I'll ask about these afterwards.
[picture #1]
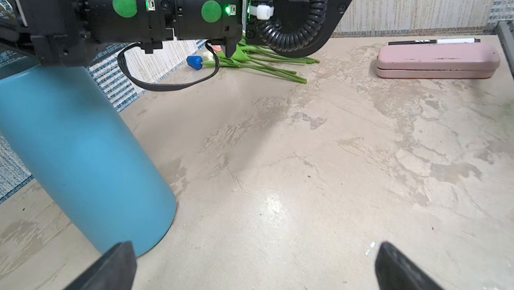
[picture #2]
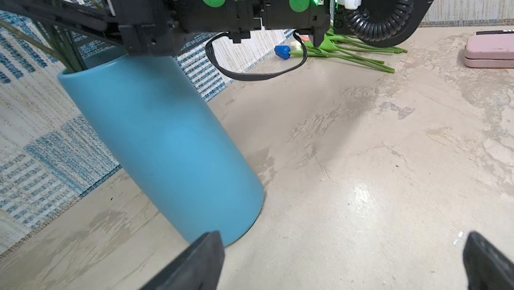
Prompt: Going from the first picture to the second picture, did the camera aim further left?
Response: yes

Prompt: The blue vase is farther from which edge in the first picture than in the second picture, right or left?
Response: right

